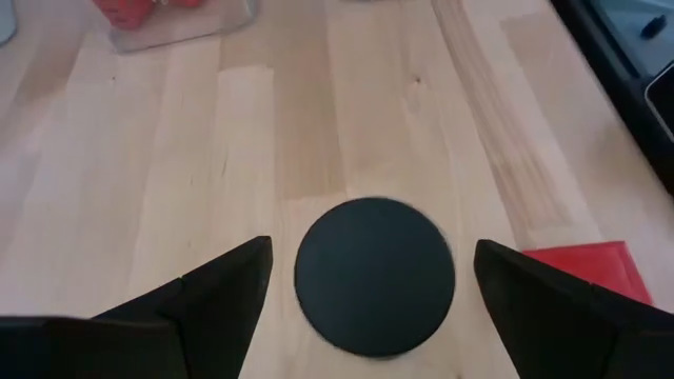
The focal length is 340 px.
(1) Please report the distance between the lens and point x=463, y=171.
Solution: 0.220m
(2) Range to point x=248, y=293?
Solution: 0.087m
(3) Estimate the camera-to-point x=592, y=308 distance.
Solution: 0.063m
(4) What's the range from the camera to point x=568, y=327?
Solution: 0.068m
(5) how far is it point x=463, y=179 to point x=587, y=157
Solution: 0.080m
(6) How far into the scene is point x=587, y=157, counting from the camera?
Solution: 0.216m
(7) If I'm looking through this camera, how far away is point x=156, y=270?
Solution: 0.212m
